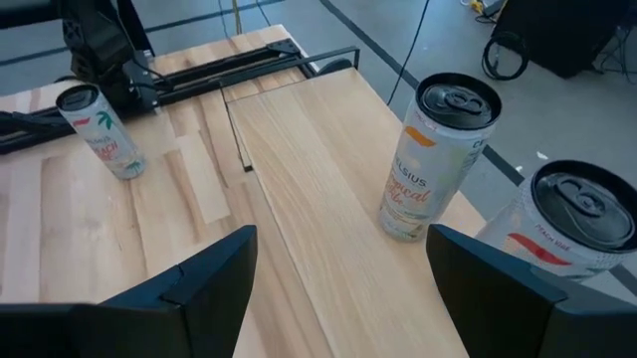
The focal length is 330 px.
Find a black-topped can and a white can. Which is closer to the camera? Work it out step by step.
Black-topped can: pixel (562, 228), depth ≈ 15.2 cm
White can: pixel (454, 109), depth ≈ 20.6 cm
Comparison: 15.2 < 20.6
Answer: black-topped can
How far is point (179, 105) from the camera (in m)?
0.657
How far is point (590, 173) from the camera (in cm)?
17.2
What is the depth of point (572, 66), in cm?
199.0
